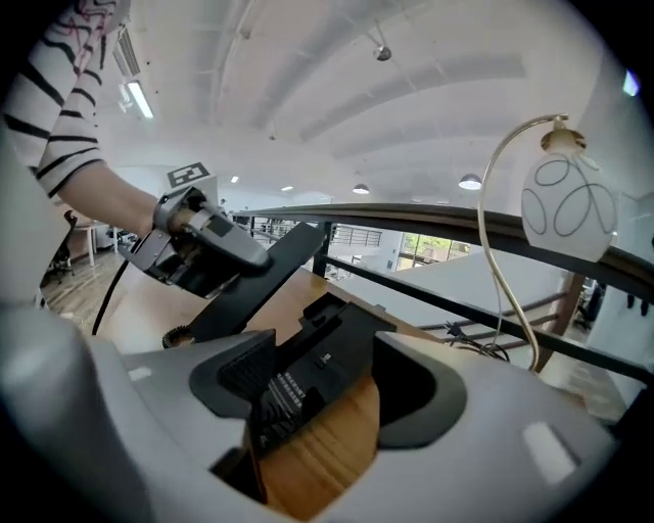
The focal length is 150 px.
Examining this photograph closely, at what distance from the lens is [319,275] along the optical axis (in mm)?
741

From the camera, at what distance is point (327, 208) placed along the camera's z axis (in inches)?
25.14

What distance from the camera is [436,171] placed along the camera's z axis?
151.18 inches

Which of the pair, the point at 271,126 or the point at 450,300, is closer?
the point at 450,300

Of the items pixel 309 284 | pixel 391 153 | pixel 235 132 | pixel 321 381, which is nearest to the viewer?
pixel 321 381

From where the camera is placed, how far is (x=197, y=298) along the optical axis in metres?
0.324

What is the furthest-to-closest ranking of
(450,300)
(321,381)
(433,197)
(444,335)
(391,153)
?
(433,197) > (391,153) > (444,335) > (450,300) > (321,381)

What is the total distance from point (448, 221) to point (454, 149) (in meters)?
4.792

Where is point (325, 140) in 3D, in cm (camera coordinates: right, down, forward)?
(1.0, -356.1, 401.1)

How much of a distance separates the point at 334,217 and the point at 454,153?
4882mm

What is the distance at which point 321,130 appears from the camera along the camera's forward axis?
3.579 meters

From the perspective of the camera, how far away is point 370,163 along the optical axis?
472.8 cm

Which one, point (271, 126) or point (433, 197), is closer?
point (271, 126)

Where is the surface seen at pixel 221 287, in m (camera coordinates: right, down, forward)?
(-0.126, 0.035, 0.166)

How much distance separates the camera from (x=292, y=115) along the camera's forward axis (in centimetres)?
302.7

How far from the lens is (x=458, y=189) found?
3894 millimetres

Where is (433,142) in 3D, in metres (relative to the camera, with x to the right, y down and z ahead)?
(2.778, -2.972, 2.924)

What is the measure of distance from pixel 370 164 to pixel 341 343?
591.2 centimetres

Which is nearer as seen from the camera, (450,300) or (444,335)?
(450,300)

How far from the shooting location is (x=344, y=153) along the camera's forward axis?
14.882 ft

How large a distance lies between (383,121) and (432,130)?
119.4 cm

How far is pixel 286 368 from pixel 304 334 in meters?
0.043

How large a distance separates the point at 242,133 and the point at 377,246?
6.559m
